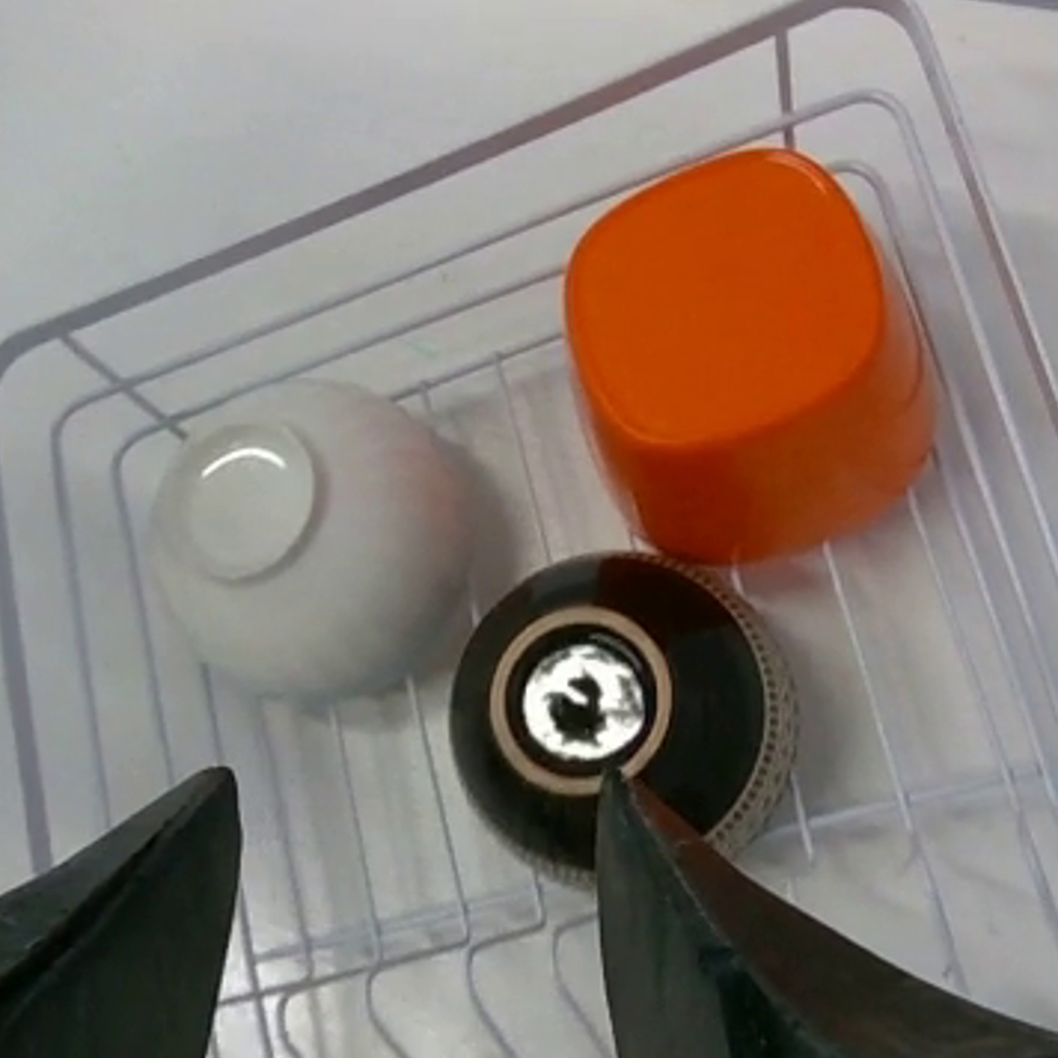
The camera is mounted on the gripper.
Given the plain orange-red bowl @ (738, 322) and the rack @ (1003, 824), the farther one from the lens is the rack.
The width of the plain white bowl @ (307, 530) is 10.7 cm.
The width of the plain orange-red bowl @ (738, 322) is 9.0 cm.
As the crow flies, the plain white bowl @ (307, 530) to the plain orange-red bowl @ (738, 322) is 14.5 cm.
